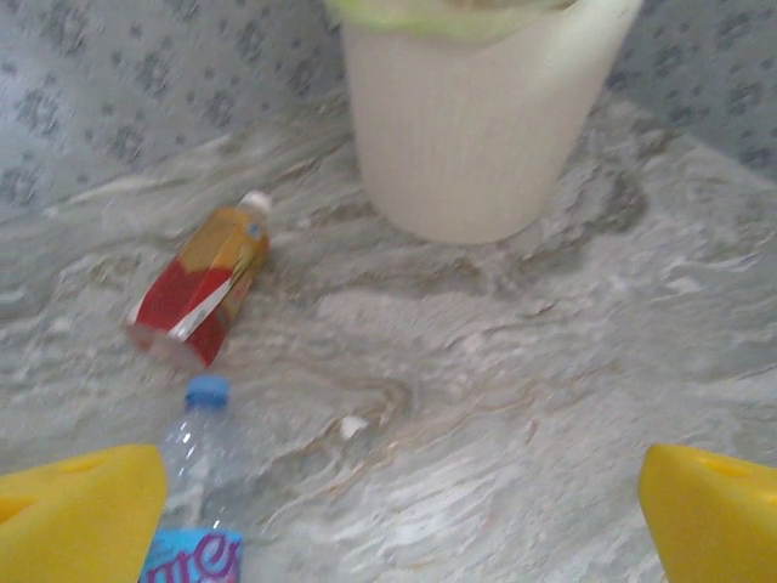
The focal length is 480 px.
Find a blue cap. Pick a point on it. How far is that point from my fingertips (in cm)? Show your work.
Where the fingertips would meet: pixel (401, 471), depth ≈ 9.3 cm
Blue cap: pixel (209, 389), depth ≈ 35.8 cm
Forward = object depth - fingertip depth = 35.8 - 9.3 = 26.5 cm
Right of the fingertips ≈ -14.1 cm
Down from the fingertips ≈ 3.8 cm
Straight-line distance = sqrt(forward^2 + right^2 + down^2) = sqrt(26.5^2 + (-14.1)^2 + 3.8^2) = 30.3 cm
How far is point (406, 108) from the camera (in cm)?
37.8
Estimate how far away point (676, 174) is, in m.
0.581
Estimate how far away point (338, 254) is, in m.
0.495
